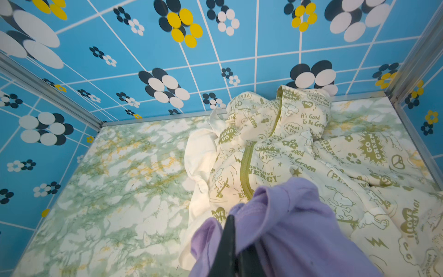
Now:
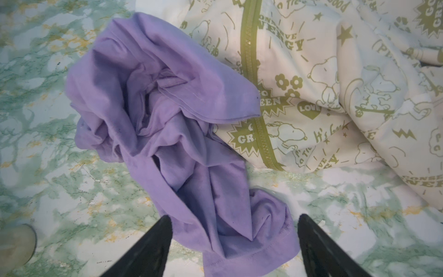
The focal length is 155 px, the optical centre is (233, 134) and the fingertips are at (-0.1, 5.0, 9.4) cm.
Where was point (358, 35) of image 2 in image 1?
[315, 169]
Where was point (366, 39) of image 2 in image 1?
[322, 170]
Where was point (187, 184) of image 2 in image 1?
out of view
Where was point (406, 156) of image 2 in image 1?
[387, 265]
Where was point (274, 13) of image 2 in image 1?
[259, 163]
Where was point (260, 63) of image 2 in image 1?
[253, 190]
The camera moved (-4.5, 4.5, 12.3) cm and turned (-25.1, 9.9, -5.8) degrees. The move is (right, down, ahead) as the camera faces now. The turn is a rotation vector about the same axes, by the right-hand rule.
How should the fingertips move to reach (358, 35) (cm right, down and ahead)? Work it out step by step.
In image 1: (315, 169)
Lens distortion: small
Corrected for the turn = (315, 169) rotated by (25.1, -9.9, 5.8) degrees = (282, 106)
Parallax in x = 282 - 358 = -76 px
Pixels from centre = 282 - 233 = 49 px
Depth = (focal length * move right - pixels from centre * move ahead) / parallax = (155 * (-4.5) - 49 * 12.3) / (-76) = (-697.5 - 602.7) / (-76) = -1300.2 / (-76) = 17.1 cm
Right of the camera ~ 13.7 cm
Down from the camera ~ -10.2 cm
Offset = (right, down, depth) - fingertips = (13.7, -10.2, 17.1) - (-0.1, 5.0, 9.4) = (13.8, -15.2, 7.7) cm
Would the fingertips close on that exact spot? no
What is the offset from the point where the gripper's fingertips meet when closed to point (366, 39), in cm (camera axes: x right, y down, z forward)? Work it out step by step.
In image 1: (322, 170)
Lens distortion: small
Corrected for the turn = (322, 170) rotated by (25.1, -9.9, 5.8) degrees = (288, 108)
Parallax in x = 288 - 366 = -78 px
Pixels from centre = 288 - 233 = 55 px
Depth = (focal length * move right - pixels from centre * move ahead) / parallax = (155 * (-4.5) - 55 * 12.3) / (-78) = (-697.5 - 676.5) / (-78) = -1374 / (-78) = 17.6 cm
Right of the camera ~ 15.0 cm
Down from the camera ~ -10.1 cm
Offset = (right, down, depth) - fingertips = (15.0, -10.1, 17.6) - (-0.1, 5.0, 9.4) = (15.1, -15.1, 8.2) cm
Would the fingertips close on that exact spot? no
